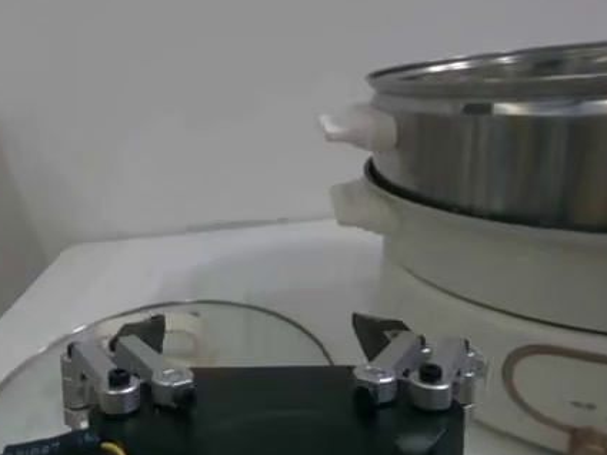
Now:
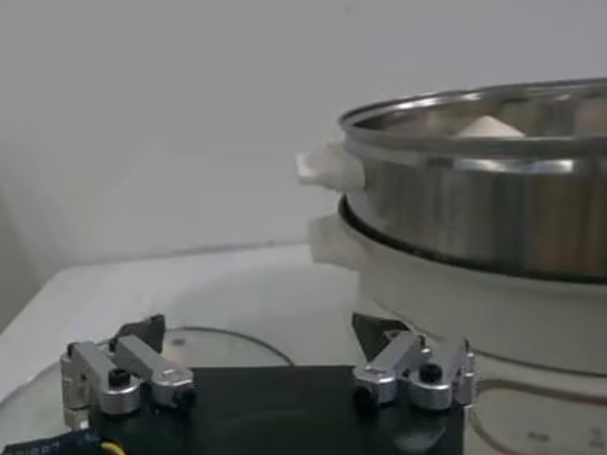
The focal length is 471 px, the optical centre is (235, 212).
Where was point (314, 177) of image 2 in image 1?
[342, 133]
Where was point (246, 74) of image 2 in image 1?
[260, 45]
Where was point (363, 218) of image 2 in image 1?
[392, 179]
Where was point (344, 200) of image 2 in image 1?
[371, 164]
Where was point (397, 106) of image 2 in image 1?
[428, 69]
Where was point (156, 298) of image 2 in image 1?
[168, 275]
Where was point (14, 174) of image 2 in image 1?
[22, 148]
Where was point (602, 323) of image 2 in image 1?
out of view
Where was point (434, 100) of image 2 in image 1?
[467, 63]
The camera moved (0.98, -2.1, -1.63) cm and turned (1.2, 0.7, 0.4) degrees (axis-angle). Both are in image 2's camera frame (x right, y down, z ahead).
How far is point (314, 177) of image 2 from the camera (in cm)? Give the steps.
Match in image 1: (342, 133)
Lens distortion: small
With the camera's turn undone = (342, 133) rotated by (-1.2, -0.7, -0.4) degrees = (335, 143)
Shift in y = 143 − 177 = -34 px
Pixels from centre = 143 − 212 = -69 px
Depth = (focal length × move down − pixels from centre × move ahead) / shift = (471 × (-2.1) − (-69) × (-1.63)) / (-34) = (-989.1 − 112.47) / (-34) = -1101.57 / (-34) = 32.4 cm
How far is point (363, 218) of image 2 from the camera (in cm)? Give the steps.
Match in image 1: (392, 179)
Lens distortion: small
With the camera's turn undone = (392, 179) rotated by (-1.2, -0.7, -0.4) degrees = (385, 188)
Shift in y = 188 − 218 = -30 px
Pixels from centre = 188 − 212 = -24 px
Depth = (focal length × move down − pixels from centre × move ahead) / shift = (471 × (-2.1) − (-24) × (-1.63)) / (-30) = (-989.1 − 39.12) / (-30) = -1028.22 / (-30) = 34.3 cm
